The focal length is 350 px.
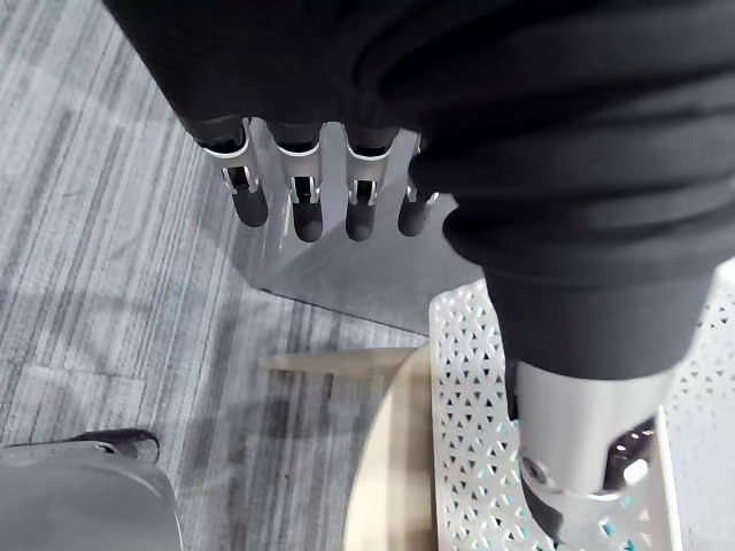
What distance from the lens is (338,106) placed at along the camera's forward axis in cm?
7.3

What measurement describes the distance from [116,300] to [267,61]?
0.617 meters

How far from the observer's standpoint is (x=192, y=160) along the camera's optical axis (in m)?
0.644

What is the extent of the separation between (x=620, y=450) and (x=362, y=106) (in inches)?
4.60

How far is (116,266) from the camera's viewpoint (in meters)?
0.554

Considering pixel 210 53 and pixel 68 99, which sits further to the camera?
pixel 68 99

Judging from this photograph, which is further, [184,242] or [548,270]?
[184,242]

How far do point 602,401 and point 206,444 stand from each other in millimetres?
631

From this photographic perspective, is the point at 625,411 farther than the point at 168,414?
No

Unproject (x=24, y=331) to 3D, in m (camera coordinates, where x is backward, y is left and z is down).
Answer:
(-0.485, 0.489, 0.059)

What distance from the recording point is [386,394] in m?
0.270

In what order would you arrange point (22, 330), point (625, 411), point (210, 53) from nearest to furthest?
point (210, 53) → point (625, 411) → point (22, 330)

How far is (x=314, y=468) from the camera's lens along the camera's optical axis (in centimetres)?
66.2

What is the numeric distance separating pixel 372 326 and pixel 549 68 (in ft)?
2.454

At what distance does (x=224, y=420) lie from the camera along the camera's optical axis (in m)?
0.594

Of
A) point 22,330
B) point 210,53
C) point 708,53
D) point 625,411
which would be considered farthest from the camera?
point 22,330

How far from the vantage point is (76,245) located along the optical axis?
534mm

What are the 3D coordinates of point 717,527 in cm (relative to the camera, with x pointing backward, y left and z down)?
(-26.9, -26.4, 18.6)

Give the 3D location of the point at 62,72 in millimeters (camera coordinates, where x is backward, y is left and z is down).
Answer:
(-564, 512, -350)

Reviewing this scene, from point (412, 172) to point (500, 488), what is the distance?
18.1cm

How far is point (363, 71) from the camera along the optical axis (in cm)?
6.2

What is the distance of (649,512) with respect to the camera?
13.0 cm

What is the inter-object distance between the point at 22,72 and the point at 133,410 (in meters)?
0.553
